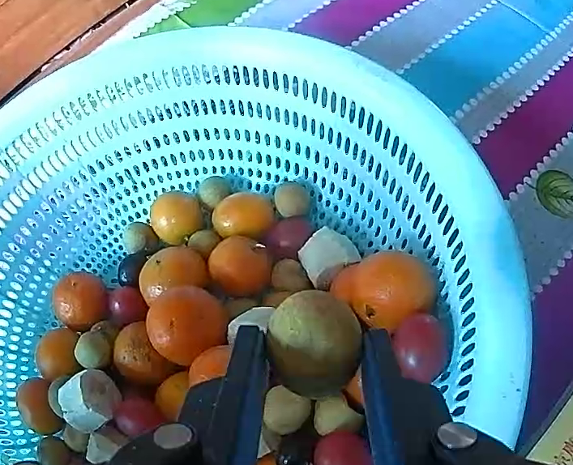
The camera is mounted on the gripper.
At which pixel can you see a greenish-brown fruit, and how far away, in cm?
x=315, y=343, 11.3 cm
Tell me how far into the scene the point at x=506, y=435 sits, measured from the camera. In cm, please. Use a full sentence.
The distance from the camera to the point at x=506, y=435 is 14.8 cm.
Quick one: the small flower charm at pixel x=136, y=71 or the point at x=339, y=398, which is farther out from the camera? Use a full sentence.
I can't tell, because I don't see any small flower charm.
